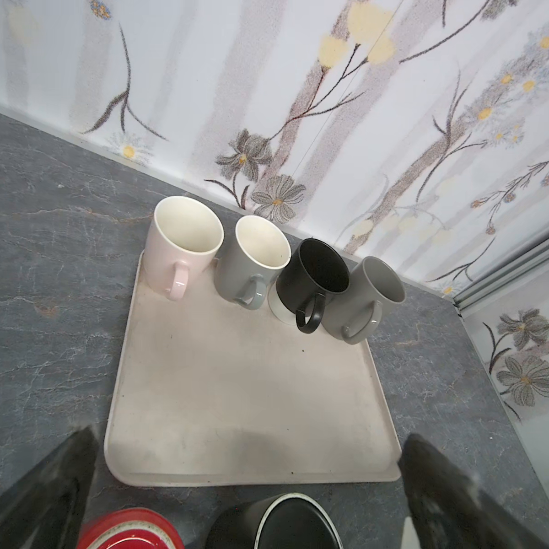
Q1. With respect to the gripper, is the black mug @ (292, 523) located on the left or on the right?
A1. Right

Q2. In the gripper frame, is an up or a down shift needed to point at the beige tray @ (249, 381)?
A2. Down

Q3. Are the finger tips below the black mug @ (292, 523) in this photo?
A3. No

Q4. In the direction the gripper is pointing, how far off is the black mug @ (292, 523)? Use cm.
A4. About 6.1 cm

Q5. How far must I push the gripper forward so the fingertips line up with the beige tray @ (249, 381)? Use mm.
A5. About 216 mm

